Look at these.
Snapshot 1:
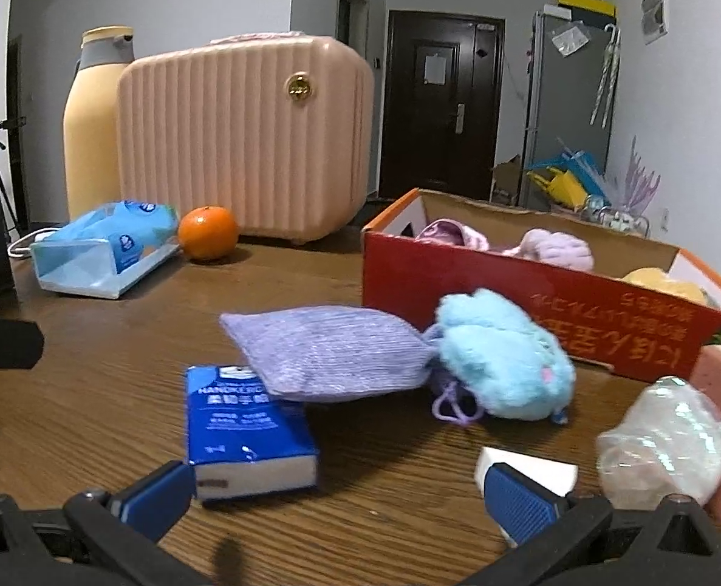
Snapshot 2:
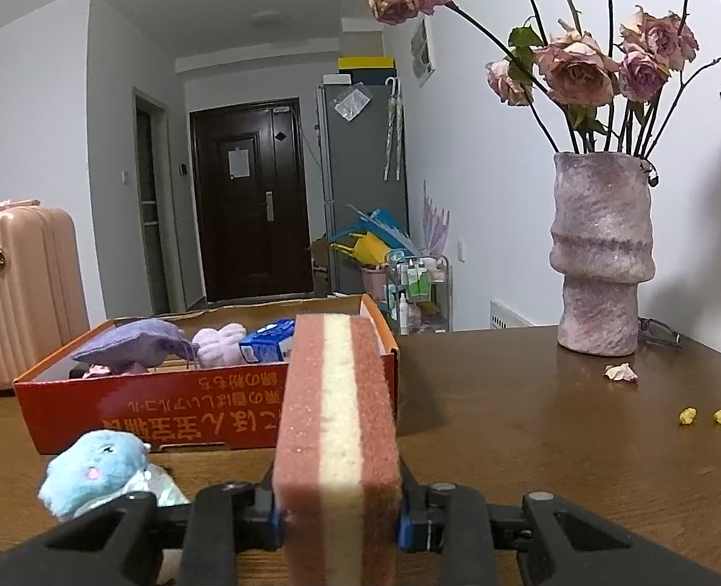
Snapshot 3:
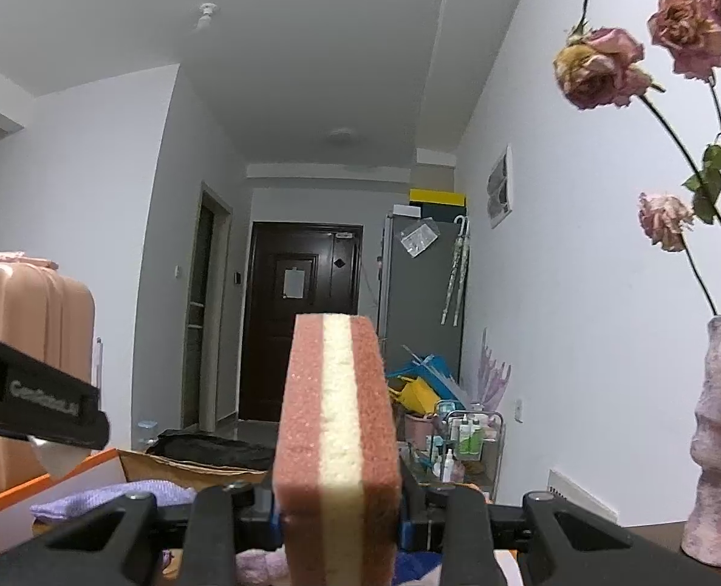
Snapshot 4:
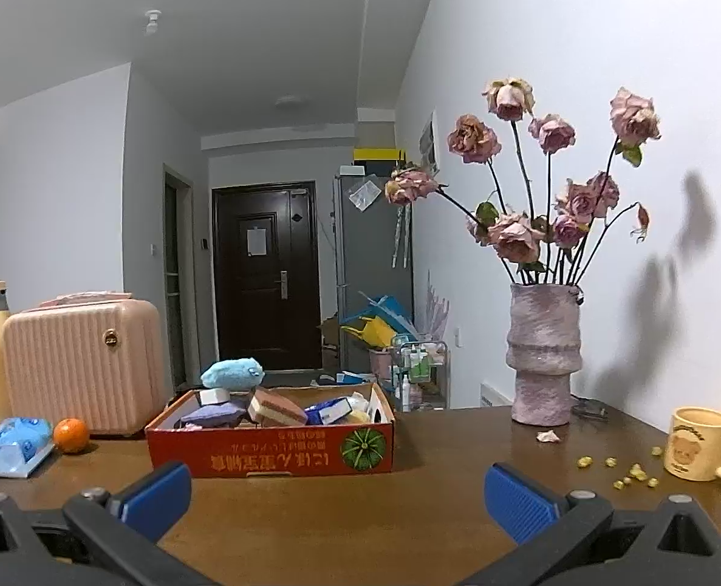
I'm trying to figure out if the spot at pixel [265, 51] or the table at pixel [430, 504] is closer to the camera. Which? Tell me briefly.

It's the table at pixel [430, 504].

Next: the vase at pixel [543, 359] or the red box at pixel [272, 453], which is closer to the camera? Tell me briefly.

The red box is closer.

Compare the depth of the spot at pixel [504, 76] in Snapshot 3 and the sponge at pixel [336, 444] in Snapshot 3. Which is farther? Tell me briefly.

I'd go with the spot at pixel [504, 76] in Snapshot 3.

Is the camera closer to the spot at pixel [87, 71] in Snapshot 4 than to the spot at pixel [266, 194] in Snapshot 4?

yes

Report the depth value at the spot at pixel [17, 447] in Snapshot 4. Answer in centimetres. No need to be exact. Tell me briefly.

Approximately 49 cm.

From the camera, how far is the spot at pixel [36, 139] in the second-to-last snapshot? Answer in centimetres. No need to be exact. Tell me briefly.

Its depth is about 264 cm.

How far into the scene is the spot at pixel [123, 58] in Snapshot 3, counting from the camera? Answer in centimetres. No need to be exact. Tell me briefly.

Roughly 251 cm.

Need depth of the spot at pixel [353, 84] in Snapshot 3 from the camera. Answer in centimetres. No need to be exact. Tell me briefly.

Somewhere near 303 cm.

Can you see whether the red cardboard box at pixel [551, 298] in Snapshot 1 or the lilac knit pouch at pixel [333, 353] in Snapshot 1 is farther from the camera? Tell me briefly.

the red cardboard box

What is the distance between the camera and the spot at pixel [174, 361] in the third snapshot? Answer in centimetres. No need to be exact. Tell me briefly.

Estimated at 310 cm.

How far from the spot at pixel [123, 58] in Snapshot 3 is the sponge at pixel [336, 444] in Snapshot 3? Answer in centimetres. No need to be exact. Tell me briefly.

~335 cm

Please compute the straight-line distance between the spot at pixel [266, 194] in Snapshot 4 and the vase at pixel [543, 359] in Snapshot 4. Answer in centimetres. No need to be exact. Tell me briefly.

Looks like 474 cm.

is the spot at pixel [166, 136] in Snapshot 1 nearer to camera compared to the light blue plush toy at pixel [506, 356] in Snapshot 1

no

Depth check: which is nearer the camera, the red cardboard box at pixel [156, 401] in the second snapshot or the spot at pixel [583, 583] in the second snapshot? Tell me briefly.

Should be the spot at pixel [583, 583] in the second snapshot.

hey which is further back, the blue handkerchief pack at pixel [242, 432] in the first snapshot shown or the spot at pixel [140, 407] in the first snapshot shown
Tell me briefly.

The spot at pixel [140, 407] in the first snapshot shown is further.

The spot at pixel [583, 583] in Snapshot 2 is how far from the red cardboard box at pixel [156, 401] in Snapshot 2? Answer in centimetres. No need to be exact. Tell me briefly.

Roughly 33 cm.

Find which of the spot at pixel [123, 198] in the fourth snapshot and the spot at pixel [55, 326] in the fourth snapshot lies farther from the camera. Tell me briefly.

Probably the spot at pixel [123, 198] in the fourth snapshot.

